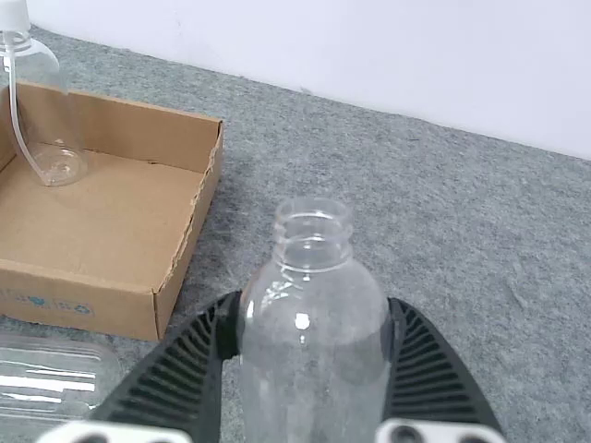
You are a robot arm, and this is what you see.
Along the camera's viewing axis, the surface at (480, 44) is 14.1 in out.
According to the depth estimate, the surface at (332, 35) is 14.7 in from the camera.
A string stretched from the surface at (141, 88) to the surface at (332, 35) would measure 6.9 in.
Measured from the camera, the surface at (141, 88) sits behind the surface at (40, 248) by 4.5 in.
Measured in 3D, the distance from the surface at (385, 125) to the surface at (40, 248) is 11.5 in.
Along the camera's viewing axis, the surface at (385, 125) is 15.3 in out.
